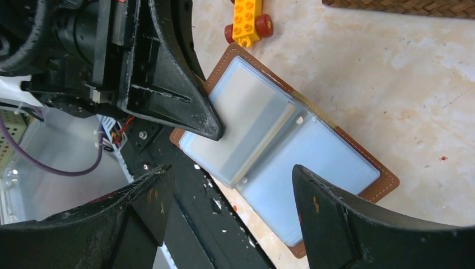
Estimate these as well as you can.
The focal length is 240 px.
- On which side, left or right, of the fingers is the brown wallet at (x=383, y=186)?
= right
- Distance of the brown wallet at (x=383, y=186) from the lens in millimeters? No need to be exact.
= 166
